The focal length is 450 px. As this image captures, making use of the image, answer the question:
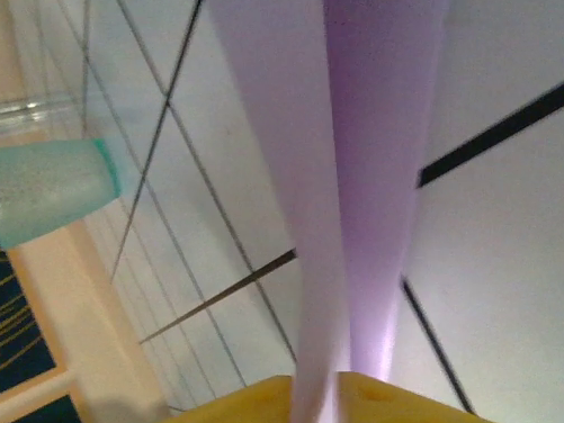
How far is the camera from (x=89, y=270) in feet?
2.376

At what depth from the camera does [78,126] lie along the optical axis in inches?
17.65

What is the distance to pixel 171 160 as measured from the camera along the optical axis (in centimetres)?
25.9

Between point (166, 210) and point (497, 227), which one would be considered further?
point (166, 210)

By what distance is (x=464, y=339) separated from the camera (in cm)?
11.6

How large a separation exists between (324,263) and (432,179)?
0.196 ft

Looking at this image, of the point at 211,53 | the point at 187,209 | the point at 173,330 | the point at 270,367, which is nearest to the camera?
the point at 211,53

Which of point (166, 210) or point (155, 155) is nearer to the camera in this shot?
point (155, 155)

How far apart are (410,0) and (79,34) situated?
0.984 ft

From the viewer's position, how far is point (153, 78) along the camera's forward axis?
0.237 m

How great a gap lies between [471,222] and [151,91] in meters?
0.197

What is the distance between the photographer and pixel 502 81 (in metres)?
0.086

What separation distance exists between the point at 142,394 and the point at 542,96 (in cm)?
73.7

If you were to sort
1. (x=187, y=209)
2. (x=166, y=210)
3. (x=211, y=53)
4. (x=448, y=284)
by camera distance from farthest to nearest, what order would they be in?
(x=166, y=210) > (x=187, y=209) > (x=211, y=53) > (x=448, y=284)

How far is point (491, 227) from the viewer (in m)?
0.098

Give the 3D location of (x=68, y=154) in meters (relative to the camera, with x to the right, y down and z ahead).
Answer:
(-0.168, -0.045, 0.361)

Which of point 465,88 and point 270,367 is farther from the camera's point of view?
point 270,367

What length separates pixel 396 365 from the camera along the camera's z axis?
146 millimetres

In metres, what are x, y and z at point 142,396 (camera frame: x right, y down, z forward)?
(-0.219, 0.291, 0.693)

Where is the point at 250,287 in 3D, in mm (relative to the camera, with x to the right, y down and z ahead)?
(-16, 39, 228)

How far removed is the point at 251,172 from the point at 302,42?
0.069 meters

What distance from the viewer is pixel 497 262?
10.0 centimetres

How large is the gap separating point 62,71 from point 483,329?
42.8 centimetres
